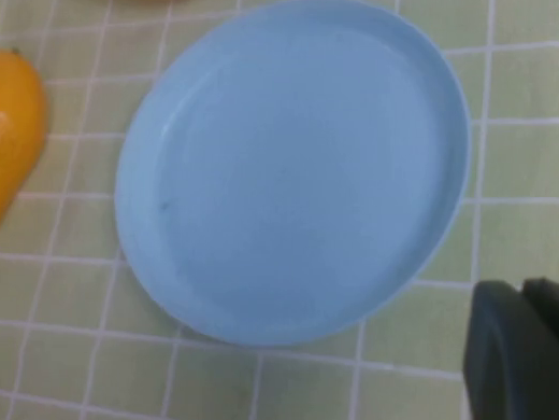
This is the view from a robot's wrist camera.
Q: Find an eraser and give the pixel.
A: There isn't an eraser in this view.
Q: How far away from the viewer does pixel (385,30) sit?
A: Estimated at 34.6 cm.
